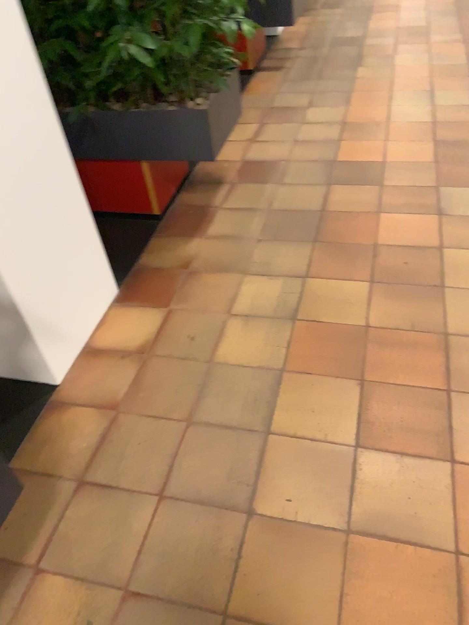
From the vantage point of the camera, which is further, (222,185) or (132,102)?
(222,185)

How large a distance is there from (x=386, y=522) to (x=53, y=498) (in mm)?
895

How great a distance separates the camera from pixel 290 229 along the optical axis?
7.68 ft

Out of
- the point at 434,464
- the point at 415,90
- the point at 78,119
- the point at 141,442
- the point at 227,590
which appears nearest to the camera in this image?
the point at 227,590

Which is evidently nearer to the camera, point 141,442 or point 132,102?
point 141,442

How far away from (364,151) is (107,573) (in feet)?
7.82

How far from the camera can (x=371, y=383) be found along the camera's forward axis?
164cm

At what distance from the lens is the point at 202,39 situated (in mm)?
2135

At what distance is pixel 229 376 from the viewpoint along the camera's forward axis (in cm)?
173

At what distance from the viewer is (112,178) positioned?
2.45 metres

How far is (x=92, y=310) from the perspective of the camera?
1926 mm

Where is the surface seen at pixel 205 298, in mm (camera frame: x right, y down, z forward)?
(-111, -31, 2049)

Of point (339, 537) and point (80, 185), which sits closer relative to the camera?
point (339, 537)

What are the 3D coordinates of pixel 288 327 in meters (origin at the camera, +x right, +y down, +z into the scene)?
(0.20, 0.08, 1.87)

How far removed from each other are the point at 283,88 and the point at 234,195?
1.53 metres

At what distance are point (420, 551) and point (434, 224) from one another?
56.8 inches

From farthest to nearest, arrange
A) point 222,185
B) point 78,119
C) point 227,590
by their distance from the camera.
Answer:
point 222,185
point 78,119
point 227,590

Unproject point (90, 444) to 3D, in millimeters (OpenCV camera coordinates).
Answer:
(-434, 420, 1577)

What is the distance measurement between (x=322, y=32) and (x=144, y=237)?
333 centimetres

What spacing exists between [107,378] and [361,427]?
854 mm

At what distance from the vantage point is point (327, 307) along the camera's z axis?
1923mm

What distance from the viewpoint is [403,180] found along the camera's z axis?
2549 mm

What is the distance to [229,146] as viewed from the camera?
3.04m
